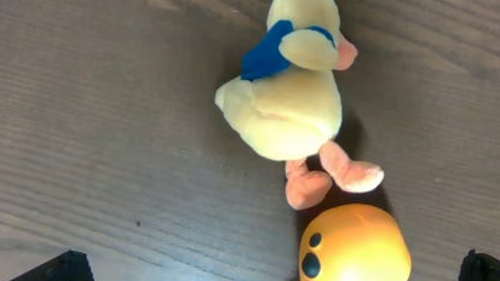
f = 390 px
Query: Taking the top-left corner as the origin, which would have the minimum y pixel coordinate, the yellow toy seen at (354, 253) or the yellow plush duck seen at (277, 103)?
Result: the yellow plush duck
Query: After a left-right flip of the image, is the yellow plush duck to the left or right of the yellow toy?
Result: right
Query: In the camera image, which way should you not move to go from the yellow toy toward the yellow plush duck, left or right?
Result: right
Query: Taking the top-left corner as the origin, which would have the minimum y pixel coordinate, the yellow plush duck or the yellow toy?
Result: the yellow plush duck
